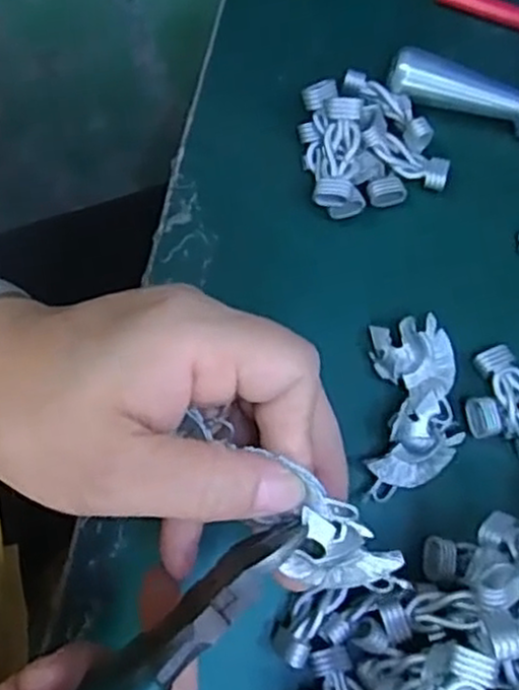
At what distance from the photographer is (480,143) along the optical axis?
0.326 metres

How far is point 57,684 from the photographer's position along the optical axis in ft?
0.713

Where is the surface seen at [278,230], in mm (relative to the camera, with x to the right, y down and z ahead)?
(8, -49, 313)

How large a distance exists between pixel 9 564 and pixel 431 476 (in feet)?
0.652

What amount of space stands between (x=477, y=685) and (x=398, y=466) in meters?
0.082

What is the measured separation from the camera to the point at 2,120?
1.076 m

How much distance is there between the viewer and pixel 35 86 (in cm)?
108.7

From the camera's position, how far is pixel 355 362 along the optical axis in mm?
305

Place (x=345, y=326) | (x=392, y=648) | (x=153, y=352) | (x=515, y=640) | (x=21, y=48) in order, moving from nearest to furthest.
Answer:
(x=153, y=352), (x=515, y=640), (x=392, y=648), (x=345, y=326), (x=21, y=48)

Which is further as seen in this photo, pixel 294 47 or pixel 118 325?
pixel 294 47

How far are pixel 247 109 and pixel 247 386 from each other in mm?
164

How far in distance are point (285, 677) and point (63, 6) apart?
3.628 ft

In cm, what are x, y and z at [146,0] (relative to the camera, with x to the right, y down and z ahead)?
(-17.6, -53.9, 111.0)

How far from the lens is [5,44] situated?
1.098 meters

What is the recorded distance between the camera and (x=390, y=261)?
0.314 m

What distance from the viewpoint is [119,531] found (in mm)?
280

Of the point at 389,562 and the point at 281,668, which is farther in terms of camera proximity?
the point at 281,668

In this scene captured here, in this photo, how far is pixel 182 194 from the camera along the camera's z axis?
30.8 centimetres

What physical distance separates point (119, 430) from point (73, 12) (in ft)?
3.600

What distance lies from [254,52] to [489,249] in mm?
137

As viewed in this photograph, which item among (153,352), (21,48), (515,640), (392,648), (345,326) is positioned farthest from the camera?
(21,48)

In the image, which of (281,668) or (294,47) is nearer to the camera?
(281,668)

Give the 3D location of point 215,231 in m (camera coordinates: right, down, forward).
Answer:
(-0.019, -0.048, 0.310)
